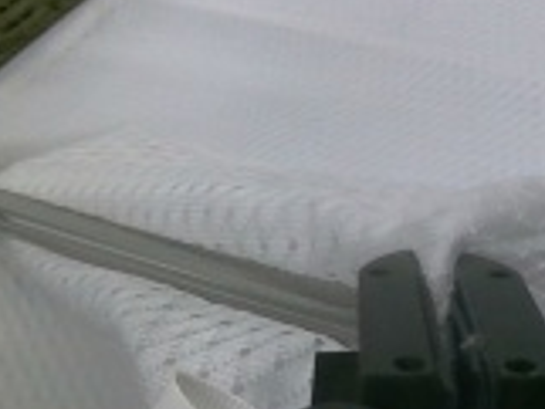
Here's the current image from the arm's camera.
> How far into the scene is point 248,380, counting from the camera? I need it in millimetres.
148 millimetres
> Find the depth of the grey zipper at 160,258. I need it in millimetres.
176 millimetres
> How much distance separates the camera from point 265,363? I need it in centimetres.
14.8 centimetres
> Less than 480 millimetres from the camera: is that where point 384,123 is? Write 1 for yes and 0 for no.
1
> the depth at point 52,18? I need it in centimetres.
45.4 centimetres
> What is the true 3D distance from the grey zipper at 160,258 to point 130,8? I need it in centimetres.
29.5 centimetres
